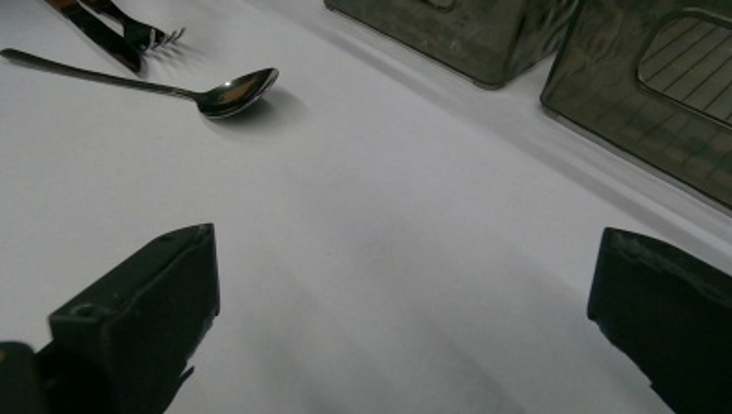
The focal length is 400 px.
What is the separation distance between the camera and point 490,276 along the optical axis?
0.144 meters

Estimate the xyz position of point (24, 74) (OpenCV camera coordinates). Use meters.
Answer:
(-0.196, -0.076, 0.228)

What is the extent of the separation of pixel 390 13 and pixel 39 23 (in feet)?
0.781

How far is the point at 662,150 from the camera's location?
17.1 cm

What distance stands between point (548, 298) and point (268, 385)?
0.096 metres

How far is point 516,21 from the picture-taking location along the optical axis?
19.1 centimetres

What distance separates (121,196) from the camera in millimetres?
169

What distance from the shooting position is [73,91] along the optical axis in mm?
219

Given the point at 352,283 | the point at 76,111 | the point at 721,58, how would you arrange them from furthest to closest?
the point at 721,58 > the point at 76,111 > the point at 352,283

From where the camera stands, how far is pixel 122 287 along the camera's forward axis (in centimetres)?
6.0

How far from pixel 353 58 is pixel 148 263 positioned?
201 mm

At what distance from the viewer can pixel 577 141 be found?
19.1cm

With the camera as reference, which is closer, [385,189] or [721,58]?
[385,189]

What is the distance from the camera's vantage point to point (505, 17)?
192 millimetres

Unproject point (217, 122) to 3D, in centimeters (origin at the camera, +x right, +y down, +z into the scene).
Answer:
(-7.5, -4.2, 20.1)

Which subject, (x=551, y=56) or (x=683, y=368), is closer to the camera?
(x=683, y=368)

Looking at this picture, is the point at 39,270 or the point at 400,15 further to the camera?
the point at 400,15

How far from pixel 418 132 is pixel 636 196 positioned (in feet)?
0.320

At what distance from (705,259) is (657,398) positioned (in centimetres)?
6.1

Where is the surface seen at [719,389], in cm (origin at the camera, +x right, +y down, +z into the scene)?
(5.4, 2.8, 6.1)

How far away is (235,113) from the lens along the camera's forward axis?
0.205 meters

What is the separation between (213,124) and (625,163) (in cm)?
19.5

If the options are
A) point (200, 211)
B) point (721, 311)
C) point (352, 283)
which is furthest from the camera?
point (200, 211)
